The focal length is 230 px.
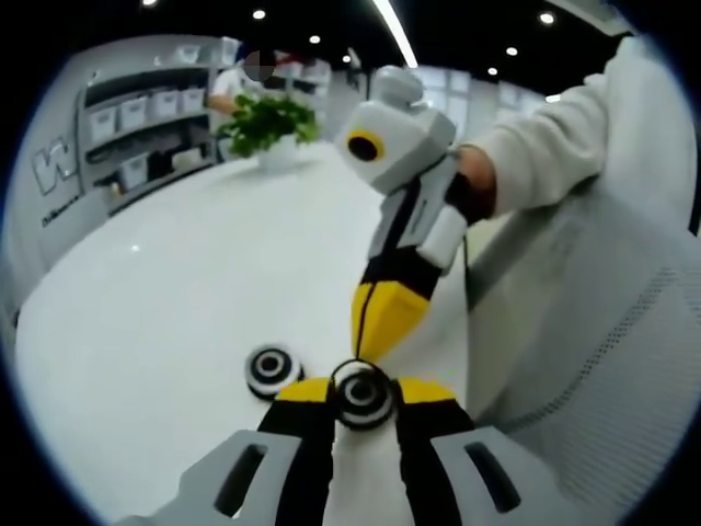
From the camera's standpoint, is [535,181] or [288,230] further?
[288,230]

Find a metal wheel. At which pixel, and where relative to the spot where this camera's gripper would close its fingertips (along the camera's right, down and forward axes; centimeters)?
(362,396), offset (-0.2, 2.1, 1.4)

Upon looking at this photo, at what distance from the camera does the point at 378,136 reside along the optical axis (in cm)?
13.4

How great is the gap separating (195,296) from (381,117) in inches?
10.17

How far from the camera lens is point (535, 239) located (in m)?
0.20

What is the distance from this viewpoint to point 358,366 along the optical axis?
16.8 centimetres

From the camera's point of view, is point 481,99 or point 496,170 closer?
point 496,170

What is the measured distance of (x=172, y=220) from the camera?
41.4 centimetres

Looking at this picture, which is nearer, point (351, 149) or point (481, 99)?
point (351, 149)

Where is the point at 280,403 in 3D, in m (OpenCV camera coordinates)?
(-0.030, 0.053, 0.077)

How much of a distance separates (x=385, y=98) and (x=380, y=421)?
20.8 cm

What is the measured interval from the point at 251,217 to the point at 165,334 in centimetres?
28.3

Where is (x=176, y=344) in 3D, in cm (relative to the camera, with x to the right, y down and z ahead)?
(-17.5, 7.2, 16.4)

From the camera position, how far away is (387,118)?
0.403 ft

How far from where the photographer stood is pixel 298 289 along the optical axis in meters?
0.24

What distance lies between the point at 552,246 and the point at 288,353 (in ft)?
0.84

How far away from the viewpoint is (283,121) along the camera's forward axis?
609mm

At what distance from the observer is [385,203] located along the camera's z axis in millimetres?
191
